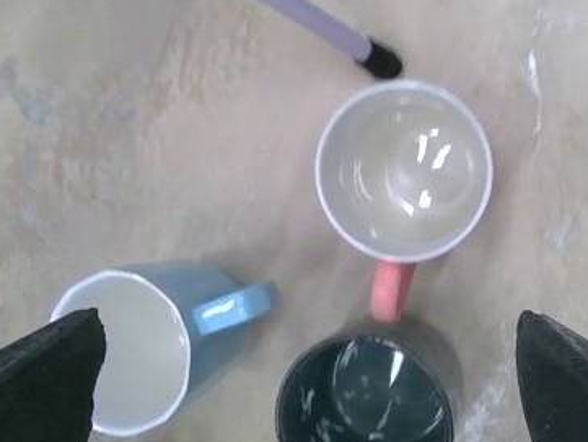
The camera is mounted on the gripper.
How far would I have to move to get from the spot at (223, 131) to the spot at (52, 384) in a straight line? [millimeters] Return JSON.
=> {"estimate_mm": 337}
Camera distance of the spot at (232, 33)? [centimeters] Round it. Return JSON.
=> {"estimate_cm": 45}
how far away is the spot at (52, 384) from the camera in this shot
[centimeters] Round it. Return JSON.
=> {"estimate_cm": 12}
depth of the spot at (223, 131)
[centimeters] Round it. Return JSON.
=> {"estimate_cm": 45}
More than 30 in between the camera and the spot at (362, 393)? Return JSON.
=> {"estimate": false}
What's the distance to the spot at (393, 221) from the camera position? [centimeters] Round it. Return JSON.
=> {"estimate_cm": 38}
